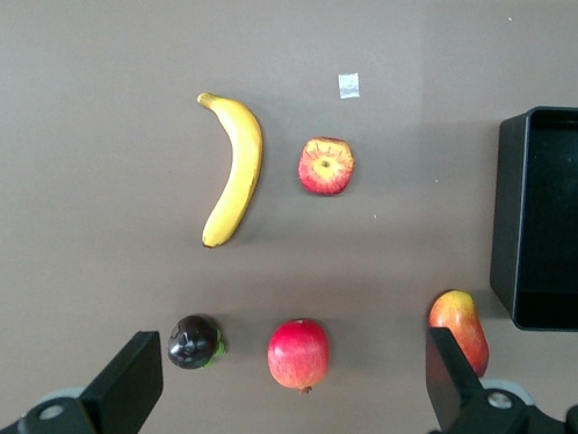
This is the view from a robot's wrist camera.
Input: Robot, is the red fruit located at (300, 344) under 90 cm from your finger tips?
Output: yes
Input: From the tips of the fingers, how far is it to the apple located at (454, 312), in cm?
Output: approx 42 cm
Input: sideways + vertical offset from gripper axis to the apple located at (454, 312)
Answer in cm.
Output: In the end effector's frame, pointing the fingers straight at the apple located at (454, 312) calls for a shift of 16 cm right and 14 cm down.
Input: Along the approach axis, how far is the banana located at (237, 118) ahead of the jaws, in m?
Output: Something like 0.39 m.
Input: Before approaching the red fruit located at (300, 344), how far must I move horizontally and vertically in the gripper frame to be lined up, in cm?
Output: Aligning the claw with the red fruit located at (300, 344) in gripper coordinates takes 2 cm left and 17 cm down.
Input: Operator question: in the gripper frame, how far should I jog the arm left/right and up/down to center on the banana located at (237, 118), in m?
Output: The sideways and vertical offset from the gripper's axis to the banana located at (237, 118) is 0.10 m left and 0.09 m up.
